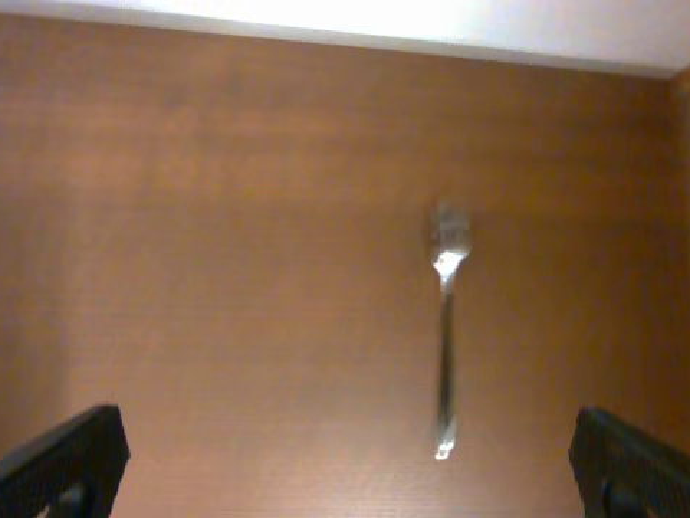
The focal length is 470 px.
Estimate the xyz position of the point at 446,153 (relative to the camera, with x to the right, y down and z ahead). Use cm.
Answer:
(8.9, -9.3, 40.8)

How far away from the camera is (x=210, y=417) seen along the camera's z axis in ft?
1.136

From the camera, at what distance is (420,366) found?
1.238ft

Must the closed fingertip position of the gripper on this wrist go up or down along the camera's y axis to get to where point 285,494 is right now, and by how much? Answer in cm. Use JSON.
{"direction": "down", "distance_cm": 14.1}

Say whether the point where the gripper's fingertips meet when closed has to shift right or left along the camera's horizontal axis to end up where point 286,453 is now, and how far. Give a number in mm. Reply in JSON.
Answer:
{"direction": "left", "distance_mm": 43}

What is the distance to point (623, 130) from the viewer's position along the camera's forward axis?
17.42 inches

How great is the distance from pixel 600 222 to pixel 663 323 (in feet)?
0.353

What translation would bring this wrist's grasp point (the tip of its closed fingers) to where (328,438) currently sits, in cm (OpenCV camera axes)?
(-1.2, 10.3, 26.3)

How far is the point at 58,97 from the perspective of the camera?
0.361m

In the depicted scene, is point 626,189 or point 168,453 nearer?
point 168,453

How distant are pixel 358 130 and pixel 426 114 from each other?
64 mm

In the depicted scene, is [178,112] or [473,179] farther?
[473,179]

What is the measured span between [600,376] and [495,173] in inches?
7.81

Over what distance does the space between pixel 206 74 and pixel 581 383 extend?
0.410 m

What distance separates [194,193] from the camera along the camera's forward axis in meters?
0.367

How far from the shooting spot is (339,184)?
0.388 m

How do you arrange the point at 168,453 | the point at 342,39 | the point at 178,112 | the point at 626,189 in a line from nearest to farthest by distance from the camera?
the point at 168,453 → the point at 178,112 → the point at 342,39 → the point at 626,189

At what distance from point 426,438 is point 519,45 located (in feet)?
1.134

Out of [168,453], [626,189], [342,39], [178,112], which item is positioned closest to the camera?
[168,453]

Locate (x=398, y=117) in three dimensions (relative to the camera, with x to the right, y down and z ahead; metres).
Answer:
(0.047, -0.123, 0.406)

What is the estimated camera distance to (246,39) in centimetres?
39.3

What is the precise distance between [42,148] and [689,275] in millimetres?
568

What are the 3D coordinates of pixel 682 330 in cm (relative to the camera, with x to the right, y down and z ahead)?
(30.8, 6.5, 42.3)

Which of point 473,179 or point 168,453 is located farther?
point 473,179

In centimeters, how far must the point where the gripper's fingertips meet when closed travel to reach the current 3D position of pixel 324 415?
27.9

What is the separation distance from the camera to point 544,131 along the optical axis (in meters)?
0.428

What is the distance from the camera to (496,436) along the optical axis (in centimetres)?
38.0
